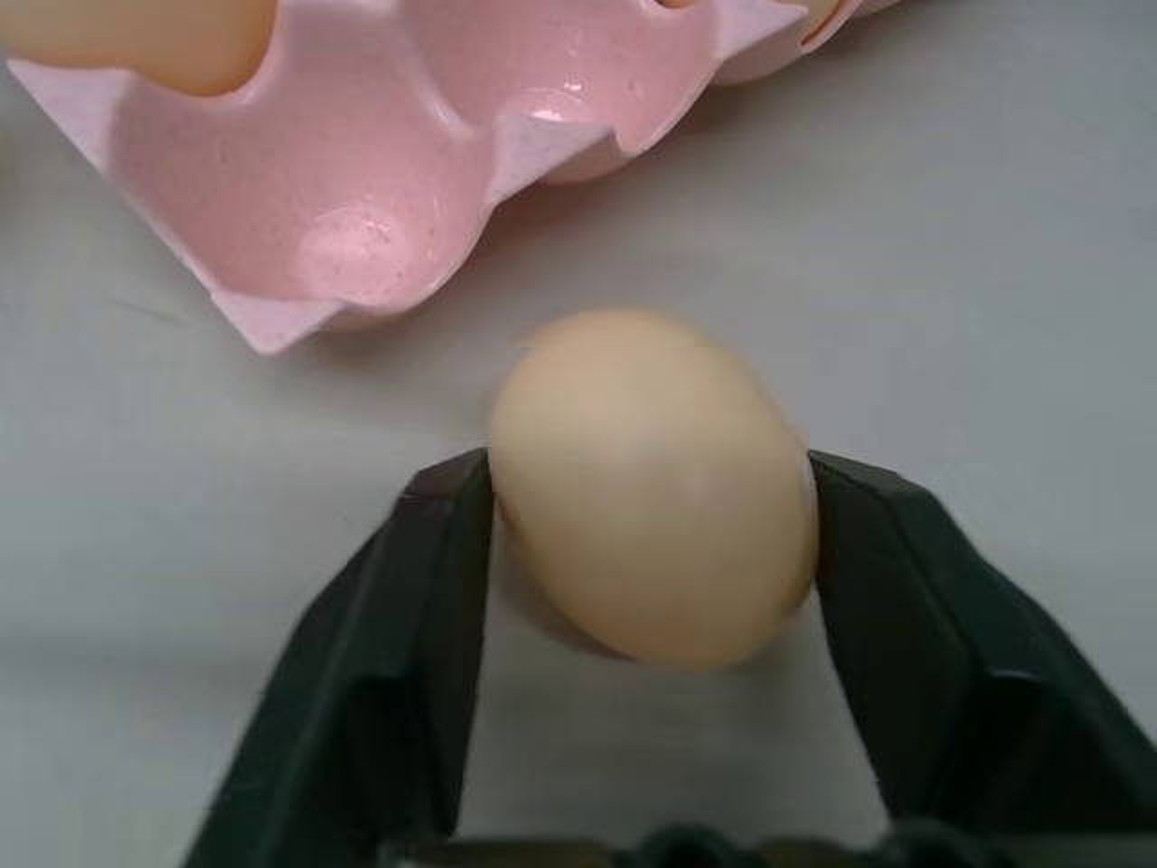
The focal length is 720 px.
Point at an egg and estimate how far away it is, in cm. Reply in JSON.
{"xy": [657, 489], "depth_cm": 8.2}
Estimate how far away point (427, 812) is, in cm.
6.9
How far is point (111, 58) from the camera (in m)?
0.097
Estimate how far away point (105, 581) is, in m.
0.093
